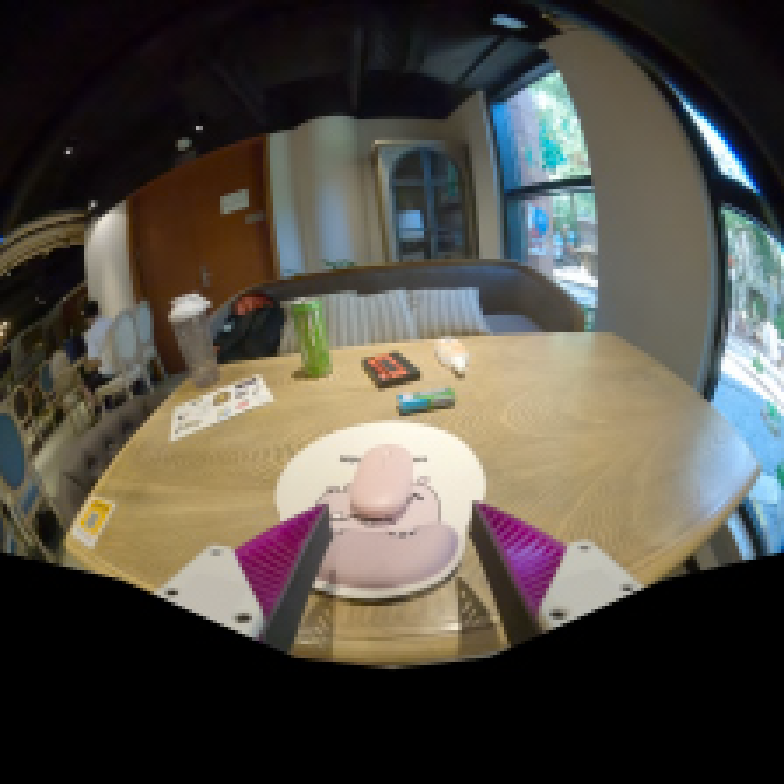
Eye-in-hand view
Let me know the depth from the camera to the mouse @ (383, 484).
11.7 inches.

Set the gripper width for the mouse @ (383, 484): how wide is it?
2.2 inches.

